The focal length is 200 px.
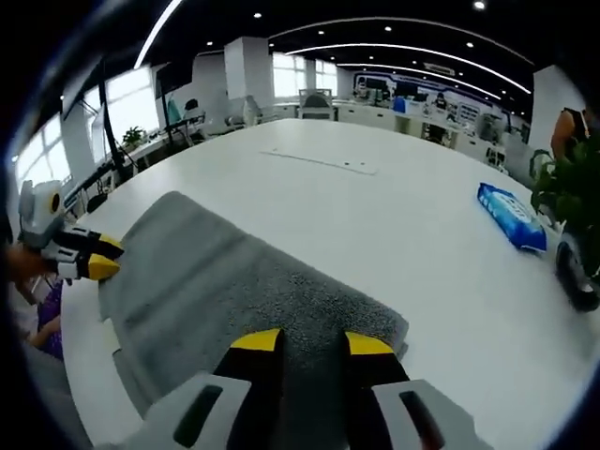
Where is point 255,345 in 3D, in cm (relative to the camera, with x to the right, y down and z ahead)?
(-2.7, 5.2, 8.7)

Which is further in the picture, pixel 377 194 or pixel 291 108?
pixel 291 108

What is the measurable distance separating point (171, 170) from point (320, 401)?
0.636 m

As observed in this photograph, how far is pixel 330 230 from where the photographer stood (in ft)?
0.719

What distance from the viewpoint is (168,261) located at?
166 mm

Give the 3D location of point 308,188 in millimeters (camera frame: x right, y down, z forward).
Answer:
(0, -80, 295)

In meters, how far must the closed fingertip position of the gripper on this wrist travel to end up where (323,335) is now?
0.020

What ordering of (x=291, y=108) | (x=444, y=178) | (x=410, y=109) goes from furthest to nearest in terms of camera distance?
(x=291, y=108), (x=410, y=109), (x=444, y=178)

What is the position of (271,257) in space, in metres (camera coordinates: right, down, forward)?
(-0.031, 0.013, 0.163)

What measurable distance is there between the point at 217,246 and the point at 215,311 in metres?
0.070

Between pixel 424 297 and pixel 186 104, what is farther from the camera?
pixel 186 104

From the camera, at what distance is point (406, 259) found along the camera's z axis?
0.598 feet

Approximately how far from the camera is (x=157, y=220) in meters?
0.210

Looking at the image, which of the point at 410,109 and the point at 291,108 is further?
the point at 291,108

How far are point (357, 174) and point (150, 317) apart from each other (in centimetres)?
36.5

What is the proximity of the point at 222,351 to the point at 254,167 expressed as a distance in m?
0.364

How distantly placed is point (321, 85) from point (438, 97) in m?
3.462

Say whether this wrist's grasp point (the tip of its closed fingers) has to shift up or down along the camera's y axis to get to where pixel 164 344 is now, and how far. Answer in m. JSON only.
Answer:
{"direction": "down", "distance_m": 0.021}

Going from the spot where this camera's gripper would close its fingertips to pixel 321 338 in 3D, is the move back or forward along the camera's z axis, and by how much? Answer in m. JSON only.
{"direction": "back", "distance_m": 0.021}

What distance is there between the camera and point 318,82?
4.534 metres

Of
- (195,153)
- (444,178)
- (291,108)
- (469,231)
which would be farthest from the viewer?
(291,108)

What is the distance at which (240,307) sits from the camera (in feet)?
0.429

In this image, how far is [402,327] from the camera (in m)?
0.108

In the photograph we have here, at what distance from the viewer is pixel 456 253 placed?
0.605 ft

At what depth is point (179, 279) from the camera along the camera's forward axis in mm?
149

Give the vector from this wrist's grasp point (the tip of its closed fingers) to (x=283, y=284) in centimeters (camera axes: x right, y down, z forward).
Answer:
(-3.0, -2.4, 1.5)

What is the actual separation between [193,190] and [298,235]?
25.0cm
